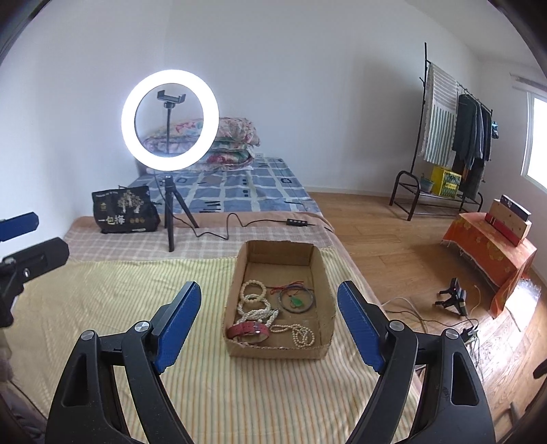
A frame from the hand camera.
**Please identify which of point (219, 384) and point (97, 301) is nearest the camera. Reply in plain English.**
The closer one is point (219, 384).

**Point (195, 85) vs point (350, 182): is the first one nearer the camera?**
yep

**In this image, which is closer: point (171, 140) or point (138, 309)? Reply in plain English.**
That would be point (138, 309).

**If you stretched a string from point (97, 301) straight to point (138, 309), how long would it be (cm)? Reply in plain English.**
About 12cm apart.

**Give me the depth of point (402, 245). Answer in cm. Reply in plain English.**
Somewhere near 121cm.

**Point (171, 140) is how far from point (195, 85) (cm)? Reply in plain English.**
approx 85cm

**How far apart are point (219, 384) and point (350, 182) in real space, point to point (cm)? Reply in plain English.**
Best guess: 198cm.

